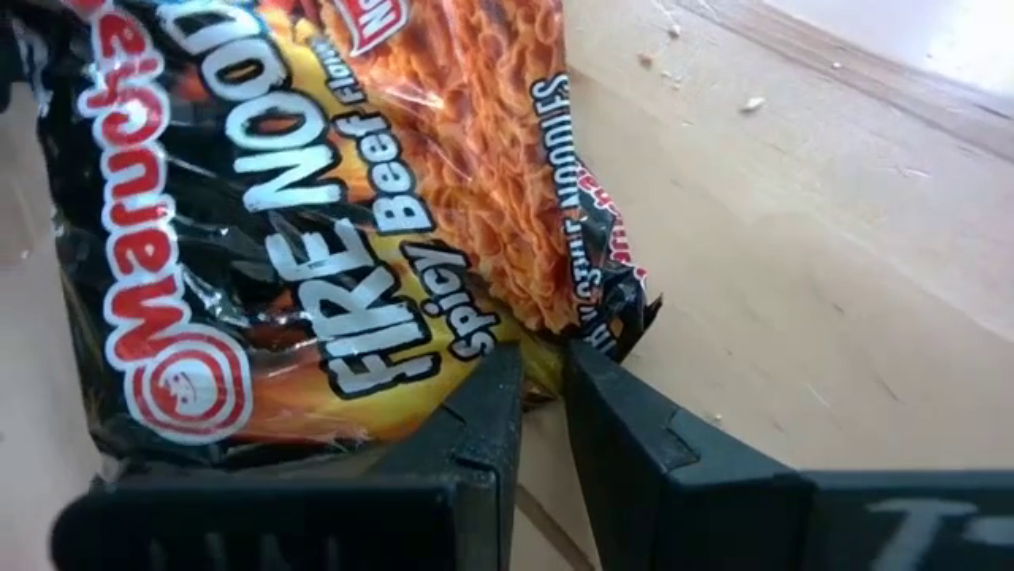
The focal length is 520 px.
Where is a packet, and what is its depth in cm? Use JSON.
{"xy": [339, 221], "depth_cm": 9.0}
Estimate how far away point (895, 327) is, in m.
0.093
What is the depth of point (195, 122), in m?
0.086
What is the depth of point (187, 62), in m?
0.086
